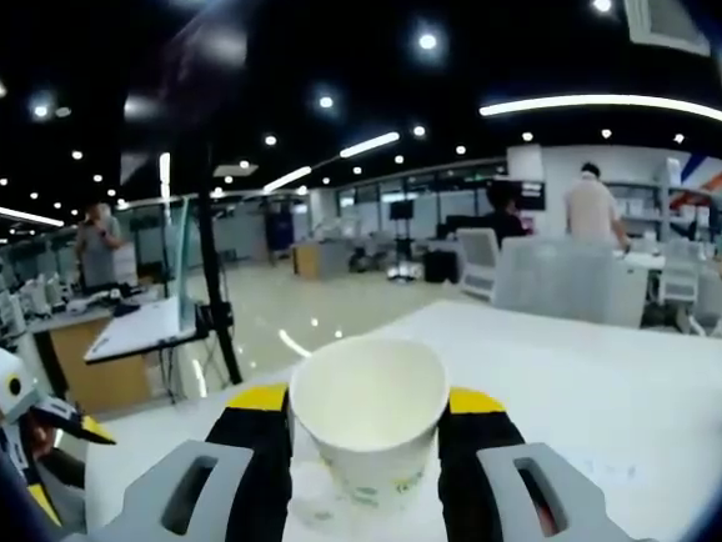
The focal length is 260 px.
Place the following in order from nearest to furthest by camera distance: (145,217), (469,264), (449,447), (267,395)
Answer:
1. (449,447)
2. (267,395)
3. (469,264)
4. (145,217)

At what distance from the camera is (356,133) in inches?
166.00

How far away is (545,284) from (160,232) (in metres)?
6.75

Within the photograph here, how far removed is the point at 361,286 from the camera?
4688mm

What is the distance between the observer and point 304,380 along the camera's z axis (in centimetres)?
10.0

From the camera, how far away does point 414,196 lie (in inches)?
216.77

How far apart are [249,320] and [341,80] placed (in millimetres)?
3265

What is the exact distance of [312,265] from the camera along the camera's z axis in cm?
543.3

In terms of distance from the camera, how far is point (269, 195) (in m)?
5.51

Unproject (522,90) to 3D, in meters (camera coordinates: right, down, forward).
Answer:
(2.113, -2.369, 2.377)

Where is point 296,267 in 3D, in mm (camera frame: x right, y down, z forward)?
(-1414, -69, 5725)

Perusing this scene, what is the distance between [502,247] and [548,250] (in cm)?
18.4

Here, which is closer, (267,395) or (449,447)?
(449,447)

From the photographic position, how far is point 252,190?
17.965 ft

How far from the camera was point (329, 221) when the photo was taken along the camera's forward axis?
5550 millimetres

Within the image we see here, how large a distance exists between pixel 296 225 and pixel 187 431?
5605mm

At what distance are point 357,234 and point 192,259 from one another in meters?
3.74

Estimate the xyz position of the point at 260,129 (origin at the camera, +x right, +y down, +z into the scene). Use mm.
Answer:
(-1631, -2299, 3635)

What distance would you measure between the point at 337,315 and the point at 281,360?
3.945 ft

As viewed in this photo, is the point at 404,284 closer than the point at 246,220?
Yes

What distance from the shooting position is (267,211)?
5.55m

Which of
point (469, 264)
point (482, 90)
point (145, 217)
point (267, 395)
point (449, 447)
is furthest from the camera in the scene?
point (145, 217)

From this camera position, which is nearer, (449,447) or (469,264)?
(449,447)
